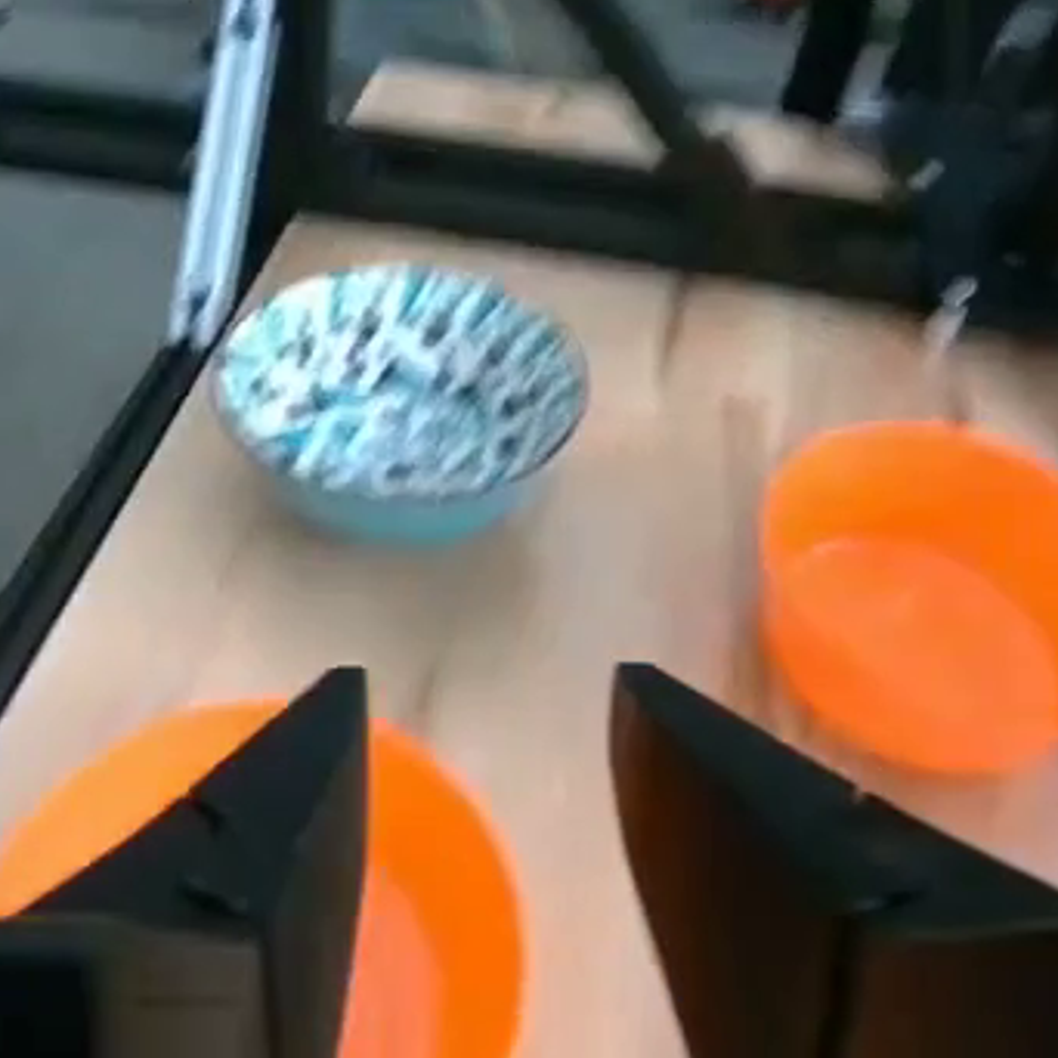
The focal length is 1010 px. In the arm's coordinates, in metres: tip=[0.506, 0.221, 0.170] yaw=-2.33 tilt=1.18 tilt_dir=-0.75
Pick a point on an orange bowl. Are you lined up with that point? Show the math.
Orange bowl: at (976, 598)
Going straight down, the gripper lands: below the picture
Error right in the picture ≈ 0.184 m
Error up in the picture ≈ 0.171 m
Picture right, in the arm's axes = (cos(yaw), sin(yaw)) = (cos(-2.33), sin(-2.33)) = (-0.688, -0.725)
Picture up, in the arm's axes = (-sin(yaw), cos(yaw)) = (0.725, -0.688)
Move = error right * picture right + error up * picture up = 0.184 * (-0.688, -0.725) + 0.171 * (0.725, -0.688) = (-0.003, -0.251) m
Goal = tip + move = (0.506, 0.221) + (-0.003, -0.251) = (0.503, -0.030) m
Length of the move = sqrt((-0.003)^2 + (-0.251)^2) = 0.251 m
Lined up (within 0.02 m)? 0.251 >= 0.02, so no
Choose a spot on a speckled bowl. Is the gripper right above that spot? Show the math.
Speckled bowl: at (397, 378)
Going straight down, the gripper lands: below the picture
Error right in the picture ≈ -0.015 m
Error up in the picture ≈ 0.252 m
Picture right, in the arm's axes = (cos(yaw), sin(yaw)) = (cos(-2.33), sin(-2.33)) = (-0.688, -0.725)
Picture up, in the arm's axes = (-sin(yaw), cos(yaw)) = (0.725, -0.688)
Move = error right * picture right + error up * picture up = -0.015 * (-0.688, -0.725) + 0.252 * (0.725, -0.688) = (0.193, -0.163) m
Goal = tip + move = (0.506, 0.221) + (0.193, -0.163) = (0.699, 0.058) m
Length of the move = sqrt(0.193^2 + (-0.163)^2) = 0.253 m
Lined up (within 0.02 m)? 0.253 >= 0.02, so no
